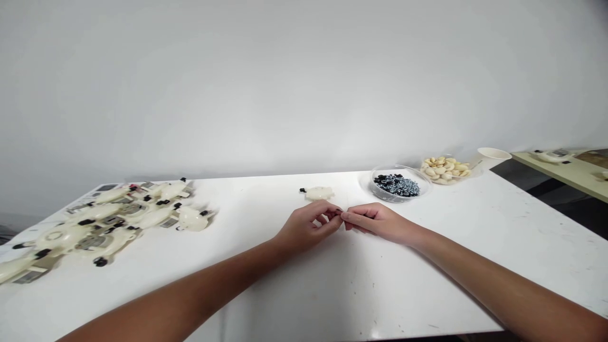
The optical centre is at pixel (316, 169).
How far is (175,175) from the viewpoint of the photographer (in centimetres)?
53.1

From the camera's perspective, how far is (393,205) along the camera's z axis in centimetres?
35.2

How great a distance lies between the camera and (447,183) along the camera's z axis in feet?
1.31

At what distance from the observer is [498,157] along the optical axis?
401 millimetres

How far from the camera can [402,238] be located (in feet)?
0.78

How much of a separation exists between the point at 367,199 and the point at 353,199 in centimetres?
3.5

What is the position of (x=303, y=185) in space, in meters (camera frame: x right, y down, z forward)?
(-0.038, 0.060, 0.430)

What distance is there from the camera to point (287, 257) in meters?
0.24

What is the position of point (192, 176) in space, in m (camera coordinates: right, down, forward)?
(-0.433, 0.034, 0.523)

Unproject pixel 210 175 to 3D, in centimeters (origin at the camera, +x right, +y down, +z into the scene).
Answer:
(-36.6, 2.8, 51.7)

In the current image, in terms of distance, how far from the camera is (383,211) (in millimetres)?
264

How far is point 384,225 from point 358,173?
9.55 inches

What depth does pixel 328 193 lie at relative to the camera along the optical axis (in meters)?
0.35

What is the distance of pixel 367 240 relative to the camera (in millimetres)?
288

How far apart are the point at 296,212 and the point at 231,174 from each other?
0.37 m
